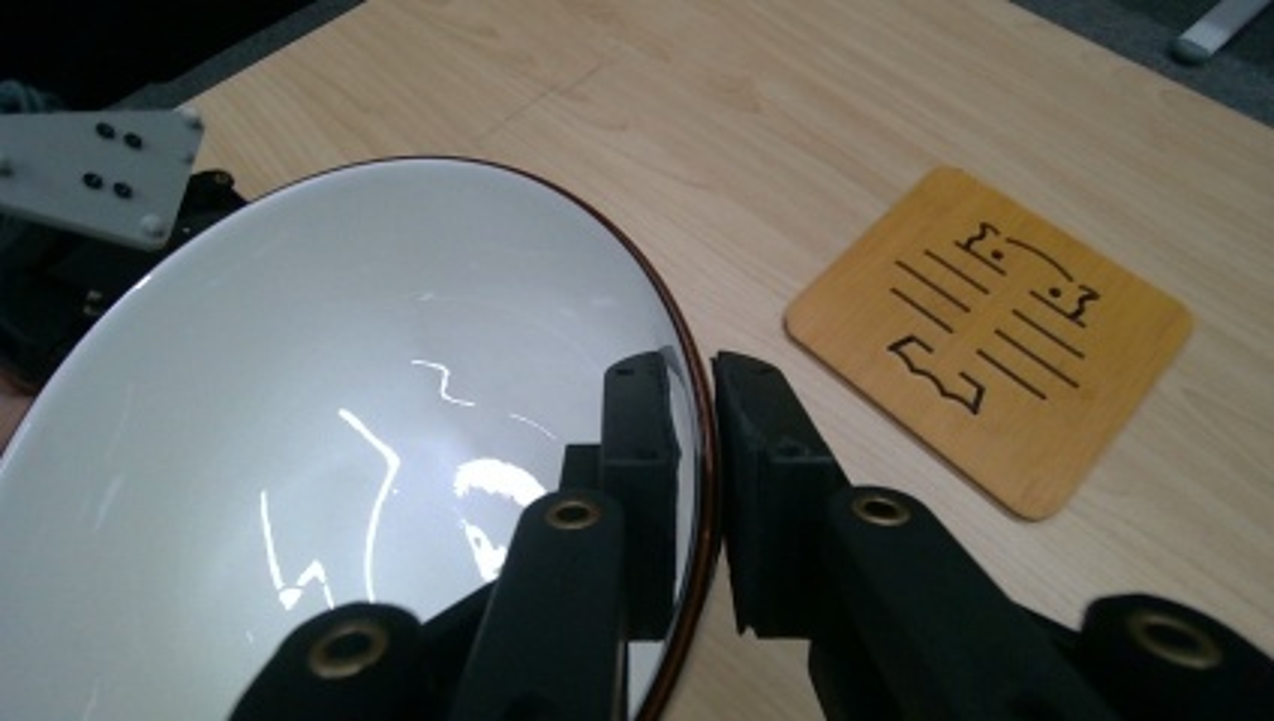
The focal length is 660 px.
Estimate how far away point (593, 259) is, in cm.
14.4
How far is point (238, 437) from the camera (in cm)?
17.1
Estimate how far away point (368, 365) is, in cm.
17.9
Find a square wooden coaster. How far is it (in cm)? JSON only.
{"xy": [993, 331], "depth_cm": 30.1}
